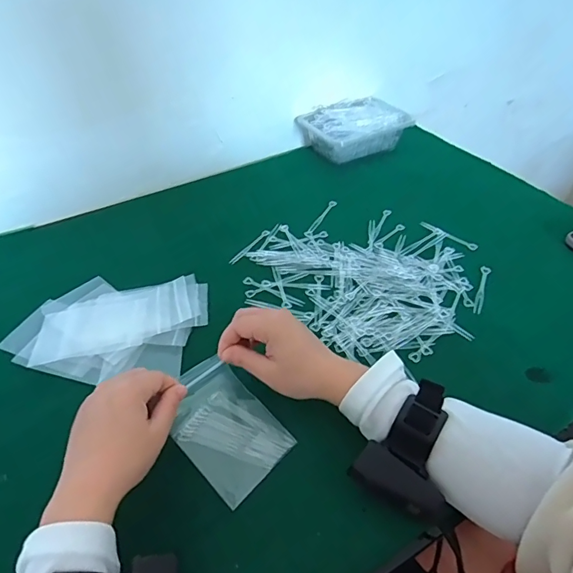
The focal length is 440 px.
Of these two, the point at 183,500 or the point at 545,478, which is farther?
the point at 183,500

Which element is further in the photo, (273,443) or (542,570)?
(273,443)

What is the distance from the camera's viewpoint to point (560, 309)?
1.963ft

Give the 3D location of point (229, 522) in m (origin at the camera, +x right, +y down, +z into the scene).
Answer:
(-0.060, 0.248, 0.466)

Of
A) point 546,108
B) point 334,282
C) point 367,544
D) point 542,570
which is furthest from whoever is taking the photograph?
point 546,108

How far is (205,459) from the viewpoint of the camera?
1.255ft

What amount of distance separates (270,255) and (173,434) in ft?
0.92

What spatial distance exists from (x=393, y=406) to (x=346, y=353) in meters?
0.11

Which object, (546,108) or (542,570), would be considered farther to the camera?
(546,108)

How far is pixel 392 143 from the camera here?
788mm

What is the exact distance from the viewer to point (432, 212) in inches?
28.67

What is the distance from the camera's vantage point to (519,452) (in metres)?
0.35

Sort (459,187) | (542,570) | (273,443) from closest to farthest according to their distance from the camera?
(542,570) → (273,443) → (459,187)

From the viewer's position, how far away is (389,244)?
0.61m

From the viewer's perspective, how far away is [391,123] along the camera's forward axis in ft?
2.44

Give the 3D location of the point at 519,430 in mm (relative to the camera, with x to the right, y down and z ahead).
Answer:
(189, 117, 361)

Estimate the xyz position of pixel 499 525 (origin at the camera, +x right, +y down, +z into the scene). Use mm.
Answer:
(162, 183, 339)

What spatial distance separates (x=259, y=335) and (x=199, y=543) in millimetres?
232

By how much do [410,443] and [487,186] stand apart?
491 mm

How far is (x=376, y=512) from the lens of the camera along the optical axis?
463mm

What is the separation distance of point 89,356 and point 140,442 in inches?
6.66

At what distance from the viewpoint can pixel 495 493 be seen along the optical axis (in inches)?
13.50

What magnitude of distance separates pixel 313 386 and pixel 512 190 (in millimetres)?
499
